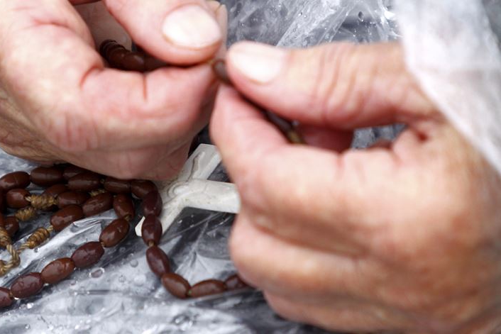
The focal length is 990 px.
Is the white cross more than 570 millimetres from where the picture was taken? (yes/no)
No.
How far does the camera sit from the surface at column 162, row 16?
271 millimetres.
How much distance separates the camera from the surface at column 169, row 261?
295 millimetres.
